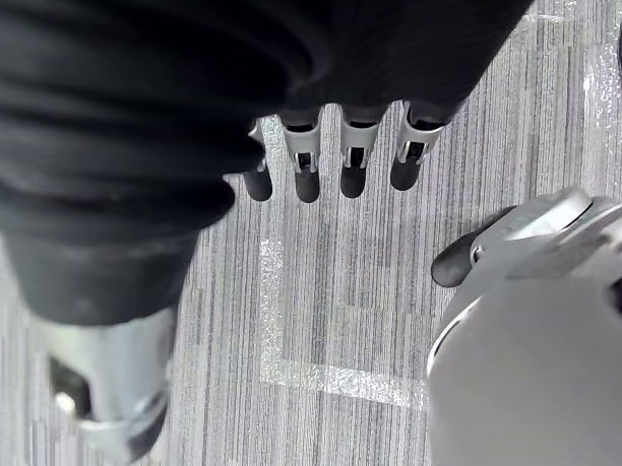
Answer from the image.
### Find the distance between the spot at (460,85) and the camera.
The camera is 8.0 centimetres from the spot at (460,85).

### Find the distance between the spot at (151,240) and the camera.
The camera is 5.8 centimetres from the spot at (151,240).

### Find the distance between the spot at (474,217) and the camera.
The camera is 53.4 centimetres from the spot at (474,217).

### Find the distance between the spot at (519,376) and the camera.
The camera is 14.3 centimetres from the spot at (519,376).

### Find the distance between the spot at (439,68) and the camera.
The camera is 7.3 centimetres from the spot at (439,68).

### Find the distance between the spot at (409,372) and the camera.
The camera is 55.4 centimetres from the spot at (409,372).

